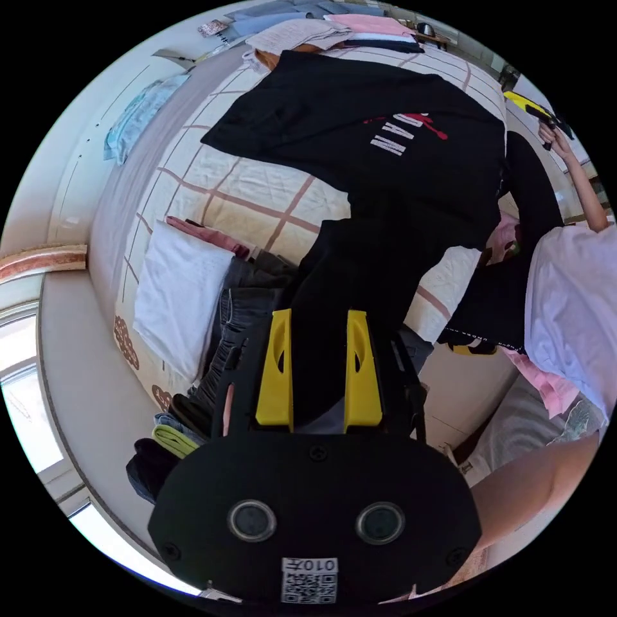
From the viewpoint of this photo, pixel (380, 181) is 23.1 cm away.
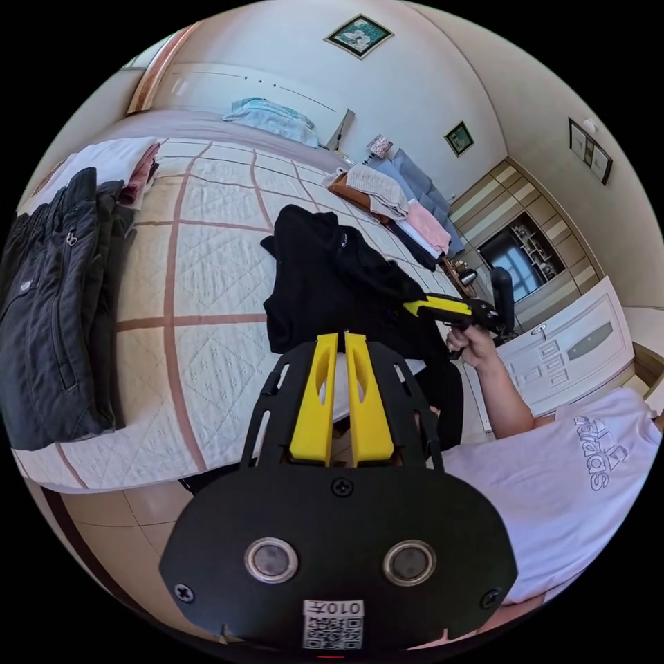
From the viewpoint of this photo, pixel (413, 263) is 73.3 cm away.
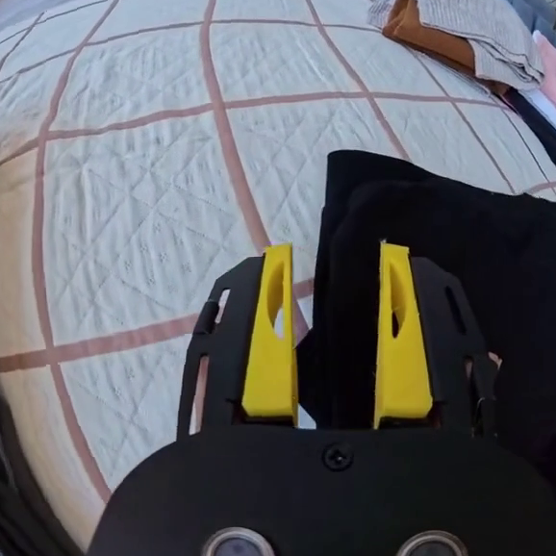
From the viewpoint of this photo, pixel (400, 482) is 4.2 cm away.
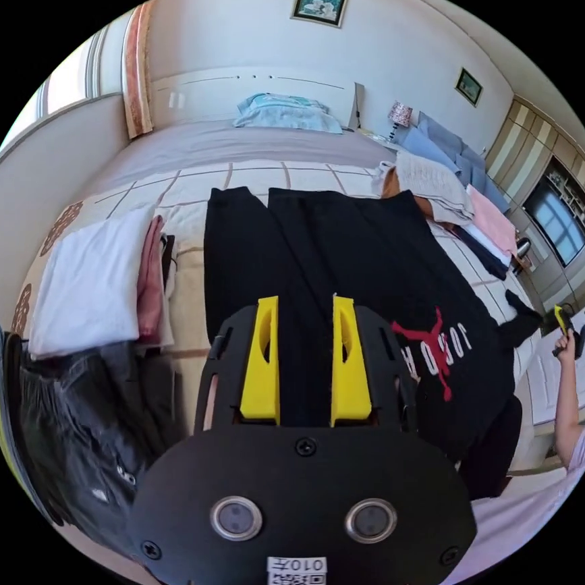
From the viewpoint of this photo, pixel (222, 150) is 68.4 cm away.
